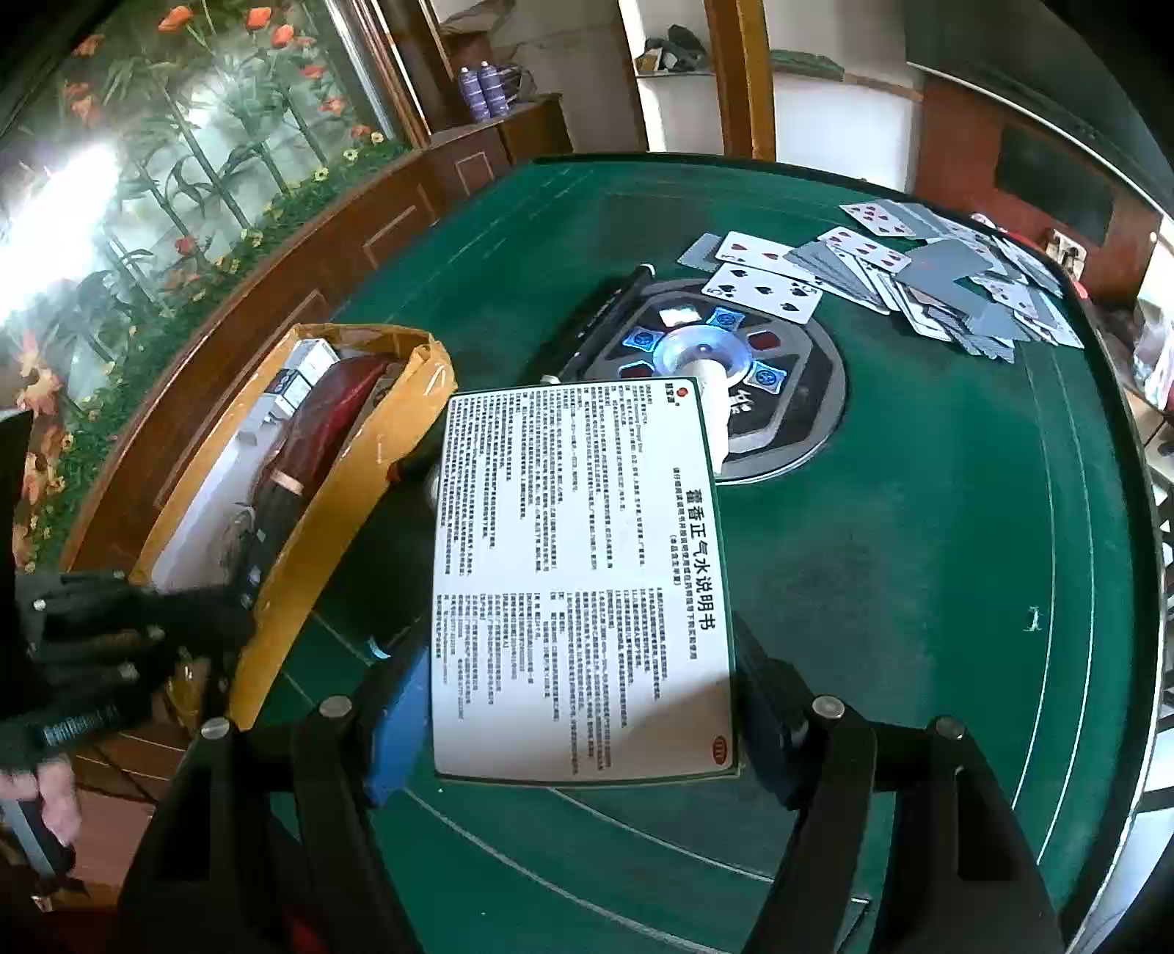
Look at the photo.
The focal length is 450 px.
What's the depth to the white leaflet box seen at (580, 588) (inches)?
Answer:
Roughly 4.0in.
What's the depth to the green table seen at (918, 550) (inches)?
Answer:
Roughly 7.5in.
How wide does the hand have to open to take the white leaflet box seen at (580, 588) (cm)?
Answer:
It's about 6.8cm across.
